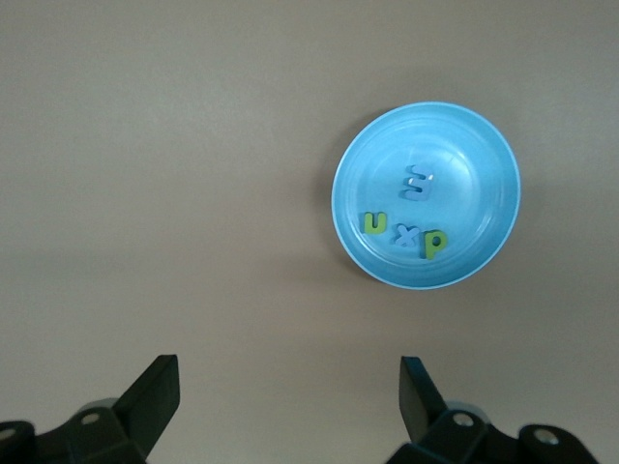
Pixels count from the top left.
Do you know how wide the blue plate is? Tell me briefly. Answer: Approximately 7.8 inches.
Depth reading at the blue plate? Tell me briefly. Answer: Estimated at 16.2 inches.
